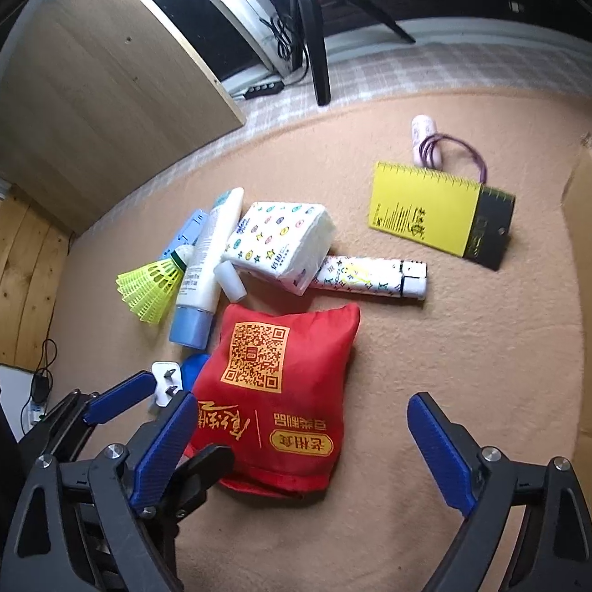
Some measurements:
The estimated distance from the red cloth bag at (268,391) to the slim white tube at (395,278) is 94 millimeters.
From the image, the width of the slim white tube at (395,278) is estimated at 22 millimeters.
